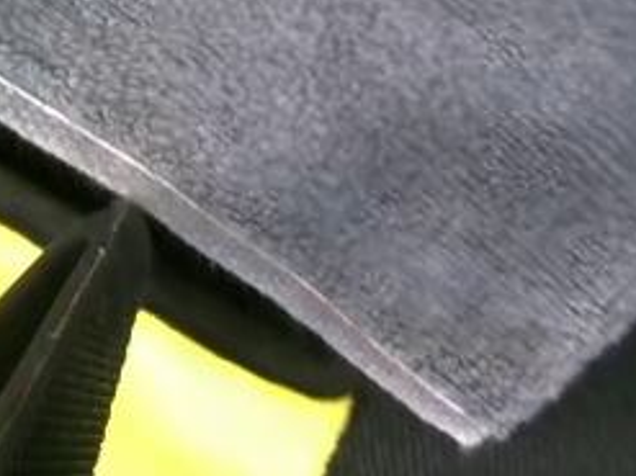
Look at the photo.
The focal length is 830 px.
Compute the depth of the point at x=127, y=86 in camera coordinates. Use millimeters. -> 123 mm.
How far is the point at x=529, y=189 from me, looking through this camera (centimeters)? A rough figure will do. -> 12 cm.
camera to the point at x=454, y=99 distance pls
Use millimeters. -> 116 mm.
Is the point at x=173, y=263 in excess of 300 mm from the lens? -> Nope.
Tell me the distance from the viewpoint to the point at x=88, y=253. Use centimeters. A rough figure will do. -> 11 cm.
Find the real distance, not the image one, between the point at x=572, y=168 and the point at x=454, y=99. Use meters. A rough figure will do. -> 0.02 m.
